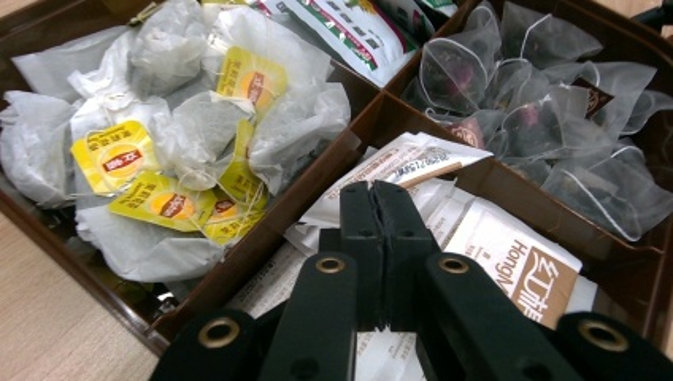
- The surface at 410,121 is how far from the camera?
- 15.7 cm
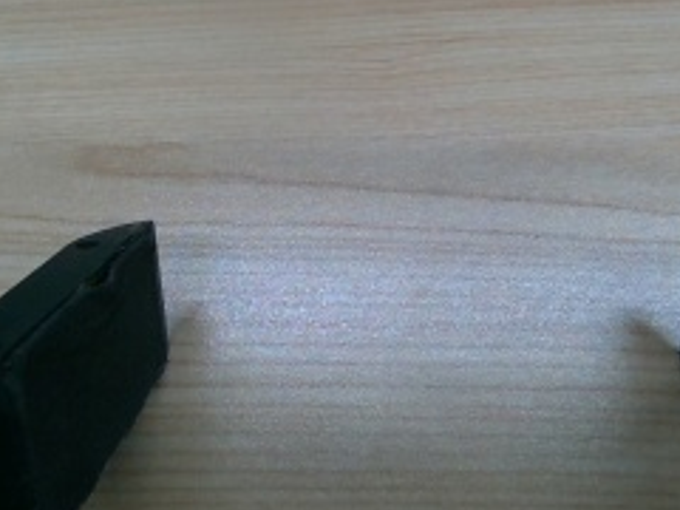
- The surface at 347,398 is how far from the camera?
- 10.0 cm
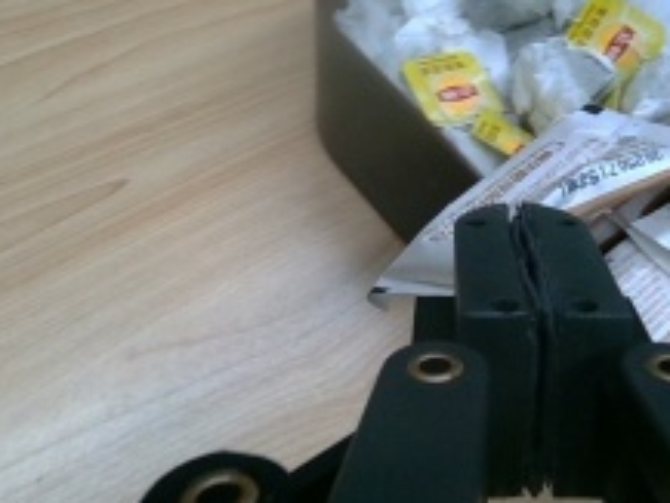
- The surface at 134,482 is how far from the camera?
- 19.5 cm
